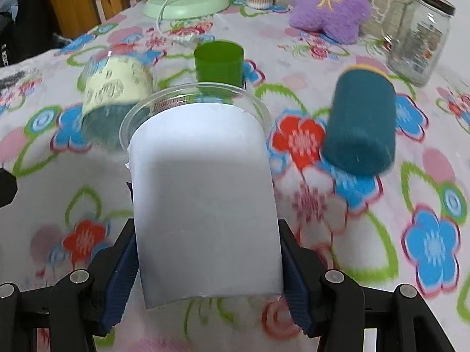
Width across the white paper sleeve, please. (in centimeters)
5.4 cm.
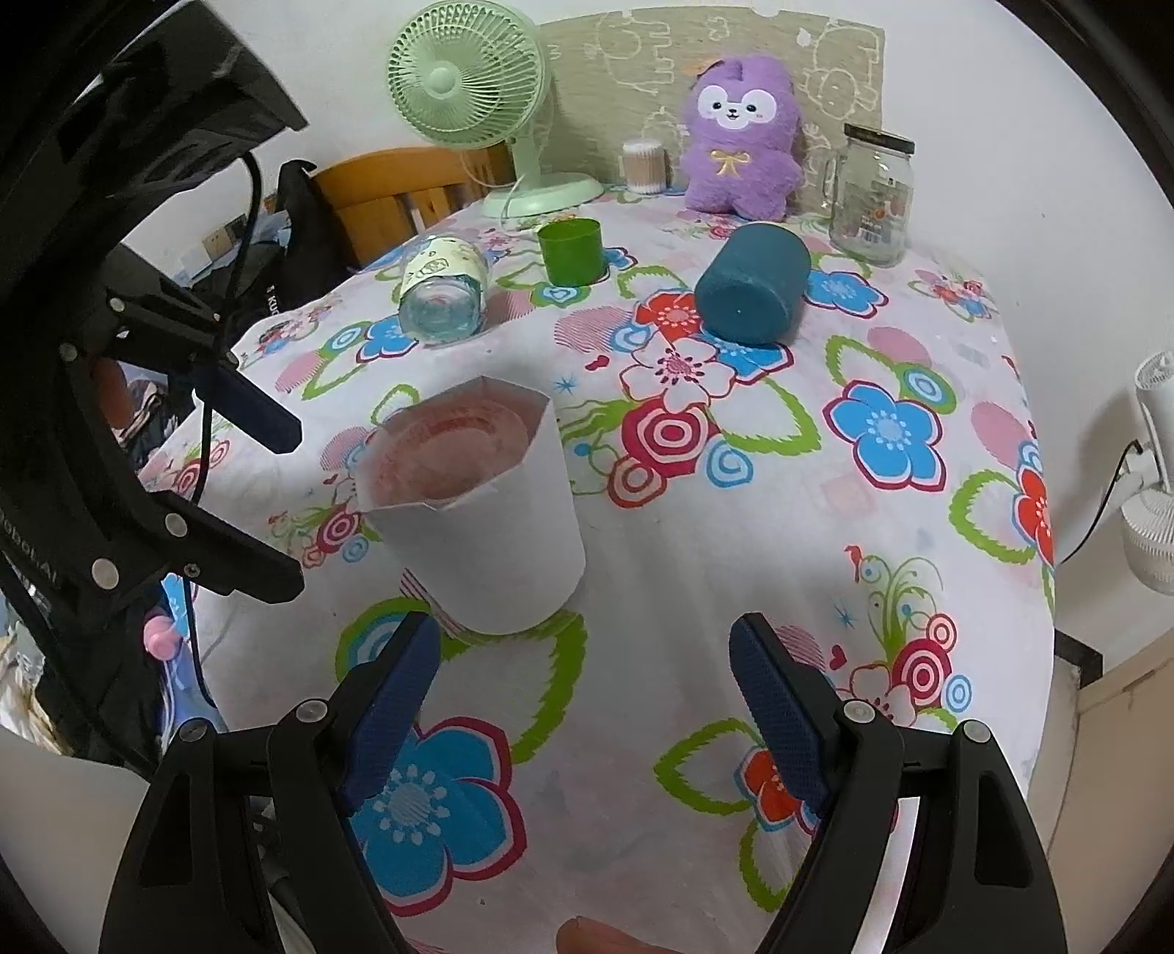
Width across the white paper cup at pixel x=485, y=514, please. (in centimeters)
6.0 cm.
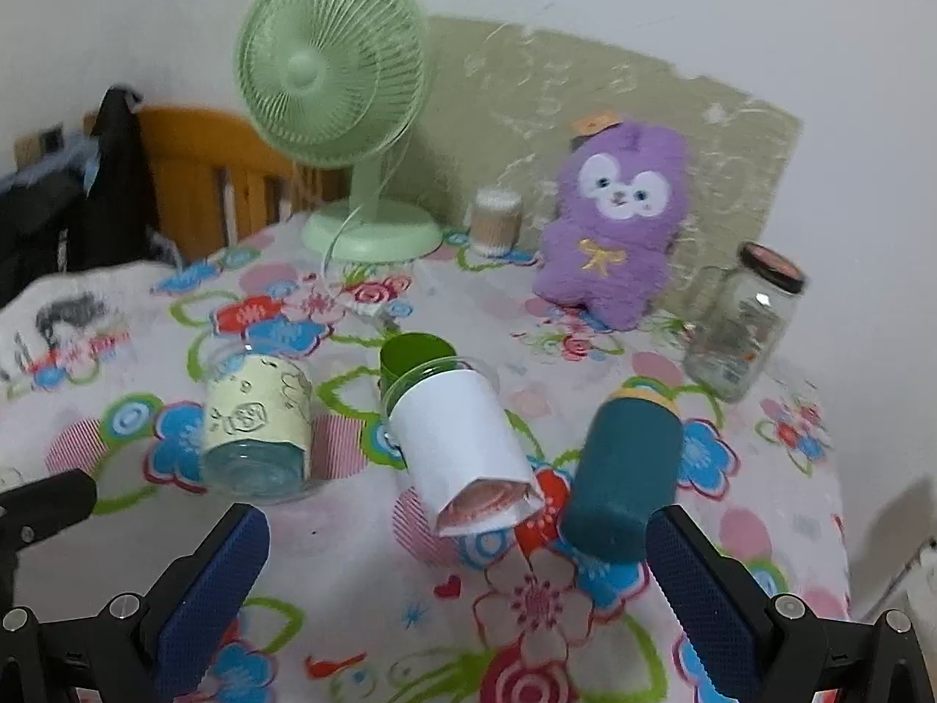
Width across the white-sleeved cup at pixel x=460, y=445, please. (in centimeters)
6.1 cm.
